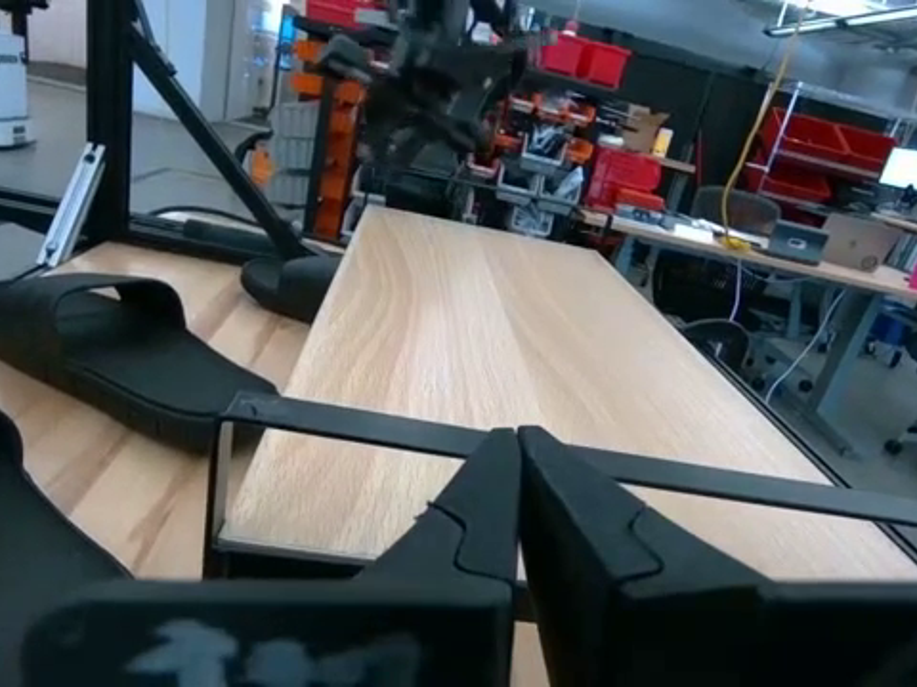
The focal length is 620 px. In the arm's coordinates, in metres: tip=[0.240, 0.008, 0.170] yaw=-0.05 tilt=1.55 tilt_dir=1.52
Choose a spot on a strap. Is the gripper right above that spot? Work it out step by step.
Strap: at (27, 302)
Spot straight below the gripper: below the image
Offset right in the image ≈ -0.281 m
Offset up in the image ≈ 0.301 m
Image right, in the arm's axes = (cos(yaw), sin(yaw)) = (cos(-0.05), sin(-0.05)) = (0.999, -0.050)
Image up, in the arm's axes = (-sin(yaw), cos(yaw)) = (0.050, 0.999)
Move = offset right · image right + offset up · image up = -0.281 · (0.999, -0.050) + 0.301 · (0.050, 0.999) = (-0.266, 0.315) m
Target = tip + move = (0.240, 0.008) + (-0.266, 0.315) = (-0.026, 0.323) m
Distance to move = √((-0.266)² + 0.315²) = 0.412 m
Lined up (within 0.02 m)? 0.412 ≥ 0.02, so no
